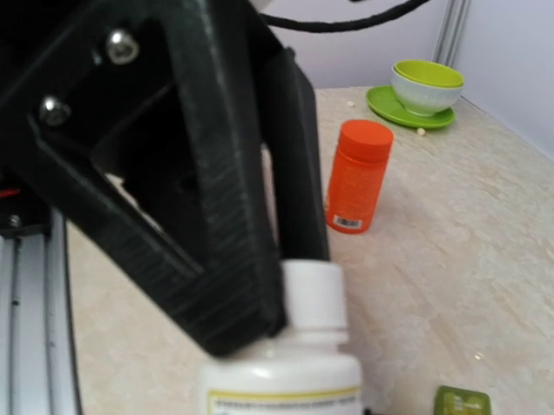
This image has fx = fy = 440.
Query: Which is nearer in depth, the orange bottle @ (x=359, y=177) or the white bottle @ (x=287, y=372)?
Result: The white bottle, I think.
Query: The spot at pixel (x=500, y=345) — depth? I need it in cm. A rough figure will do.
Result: Estimated at 35 centimetres.
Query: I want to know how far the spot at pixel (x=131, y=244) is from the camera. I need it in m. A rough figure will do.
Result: About 0.08 metres from the camera.
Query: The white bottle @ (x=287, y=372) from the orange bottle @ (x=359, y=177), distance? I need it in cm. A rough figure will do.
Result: ~35 centimetres
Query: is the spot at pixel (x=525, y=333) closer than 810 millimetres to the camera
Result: yes
